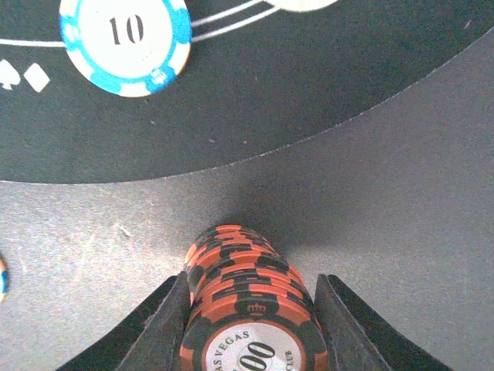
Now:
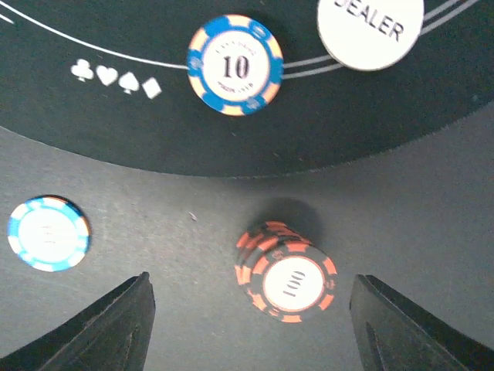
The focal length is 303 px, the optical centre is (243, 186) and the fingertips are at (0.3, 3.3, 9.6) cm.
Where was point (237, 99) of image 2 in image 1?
[137, 74]
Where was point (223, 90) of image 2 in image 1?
[116, 64]
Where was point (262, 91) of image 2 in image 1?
[168, 57]
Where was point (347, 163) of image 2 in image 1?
[305, 140]
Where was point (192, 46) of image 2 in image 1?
[63, 10]
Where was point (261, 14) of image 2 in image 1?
out of view
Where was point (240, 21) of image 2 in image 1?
out of view
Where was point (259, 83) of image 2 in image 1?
[162, 48]
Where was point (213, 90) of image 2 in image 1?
[103, 67]
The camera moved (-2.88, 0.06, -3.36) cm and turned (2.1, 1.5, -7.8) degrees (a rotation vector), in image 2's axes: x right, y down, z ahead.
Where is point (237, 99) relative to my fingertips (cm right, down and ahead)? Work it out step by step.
Match in image 1: (137, 74)
Lens distortion: small
With the camera's turn undone = (137, 74) rotated by (-2.1, -1.5, 7.8) degrees = (145, 72)
Shift in x = 145 - 237 = -92 px
Pixels from centre = 145 - 243 = -98 px
Depth = (focal length * move right - pixels from centre * move ahead) / shift = (303 * (-2.88) - (-98) * (-3.36)) / (-92) = (-872.64 - 329.28) / (-92) = -1201.92 / (-92) = 13.1 cm
Right of the camera = (x - centre x) * depth / focal length = (237 - 243) * 13.1 / 303 = -0.3 cm
Down from the camera = (y - centre y) * depth / focal length = (99 - 186) * 13.1 / 303 = -3.8 cm
Offset = (right, down, depth) - fingertips = (-0.3, -3.8, 13.1) - (0.3, 3.3, 9.6) = (-0.6, -7.1, 3.5) cm
Between the fingers? no
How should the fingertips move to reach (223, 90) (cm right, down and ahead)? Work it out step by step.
Match in image 1: (116, 64)
Lens distortion: small
With the camera's turn undone = (116, 64) rotated by (-2.1, -1.5, 7.8) degrees = (126, 59)
Shift in x = 126 - 223 = -97 px
Pixels from centre = 126 - 243 = -117 px
Depth = (focal length * move right - pixels from centre * move ahead) / shift = (303 * (-2.88) - (-117) * (-3.36)) / (-97) = (-872.64 - 393.12) / (-97) = -1265.76 / (-97) = 13.0 cm
Right of the camera = (x - centre x) * depth / focal length = (223 - 243) * 13.0 / 303 = -0.9 cm
Down from the camera = (y - centre y) * depth / focal length = (90 - 186) * 13.0 / 303 = -4.1 cm
Offset = (right, down, depth) - fingertips = (-0.9, -4.1, 13.0) - (0.3, 3.3, 9.6) = (-1.2, -7.4, 3.4) cm
Between the fingers? no
